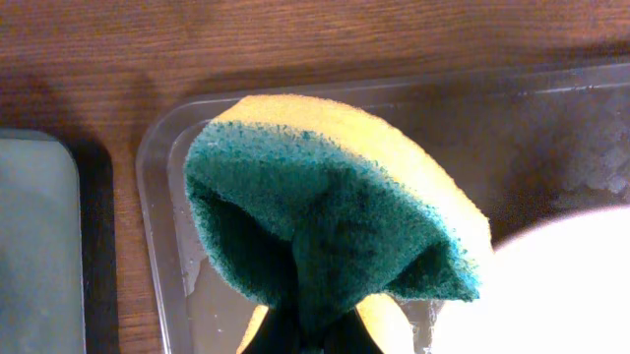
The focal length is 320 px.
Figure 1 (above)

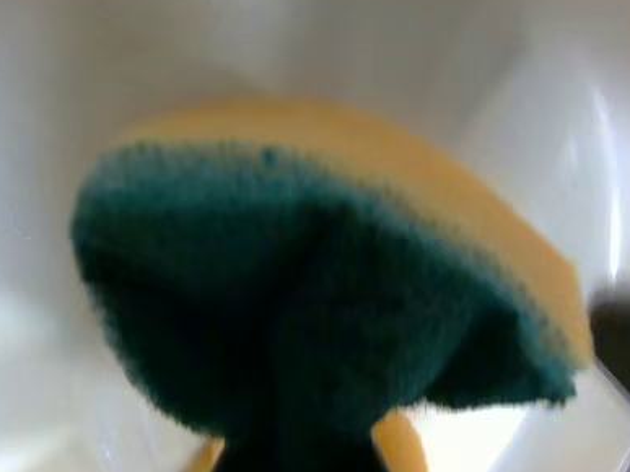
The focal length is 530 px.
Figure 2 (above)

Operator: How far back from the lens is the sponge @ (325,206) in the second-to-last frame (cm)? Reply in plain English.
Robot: Seen from the camera, the sponge @ (325,206) in the second-to-last frame lies at a depth of 6.9 centimetres.
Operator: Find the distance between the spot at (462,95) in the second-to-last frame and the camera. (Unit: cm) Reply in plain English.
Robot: The spot at (462,95) in the second-to-last frame has a depth from the camera of 20.9 centimetres.
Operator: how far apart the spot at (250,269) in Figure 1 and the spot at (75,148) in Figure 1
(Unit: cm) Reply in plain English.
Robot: As the crow flies, the spot at (250,269) in Figure 1 to the spot at (75,148) in Figure 1 is 16.5 centimetres.
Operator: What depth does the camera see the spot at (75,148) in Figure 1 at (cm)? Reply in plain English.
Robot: Judging by eye, the spot at (75,148) in Figure 1 is 18.3 centimetres from the camera.
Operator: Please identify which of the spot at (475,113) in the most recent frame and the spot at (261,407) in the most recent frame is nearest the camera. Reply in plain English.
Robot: From the camera's viewpoint, the closer of the spot at (475,113) in the most recent frame and the spot at (261,407) in the most recent frame is the spot at (261,407) in the most recent frame.
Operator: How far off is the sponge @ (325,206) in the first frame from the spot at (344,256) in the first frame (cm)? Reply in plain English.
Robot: The Euclidean distance from the spot at (344,256) in the first frame to the sponge @ (325,206) in the first frame measures 1.2 centimetres.
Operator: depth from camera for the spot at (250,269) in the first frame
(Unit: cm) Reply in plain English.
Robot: The spot at (250,269) in the first frame lies at roughly 8.0 centimetres from the camera.
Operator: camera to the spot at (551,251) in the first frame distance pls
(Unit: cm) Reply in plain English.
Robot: The photo places the spot at (551,251) in the first frame at a depth of 22.1 centimetres.
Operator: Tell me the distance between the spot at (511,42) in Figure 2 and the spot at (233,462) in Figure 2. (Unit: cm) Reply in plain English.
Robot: The 3D distance between the spot at (511,42) in Figure 2 and the spot at (233,462) in Figure 2 comes to 10.0 centimetres.
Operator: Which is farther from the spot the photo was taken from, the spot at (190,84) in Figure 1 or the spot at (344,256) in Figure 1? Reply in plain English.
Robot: For the spot at (190,84) in Figure 1 versus the spot at (344,256) in Figure 1, the deeper object is the spot at (190,84) in Figure 1.
